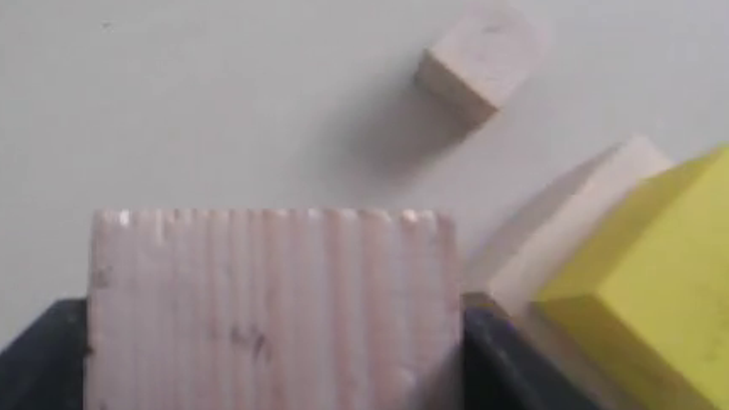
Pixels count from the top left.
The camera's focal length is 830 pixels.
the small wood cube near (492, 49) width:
4.7 cm
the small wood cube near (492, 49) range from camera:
35.2 cm
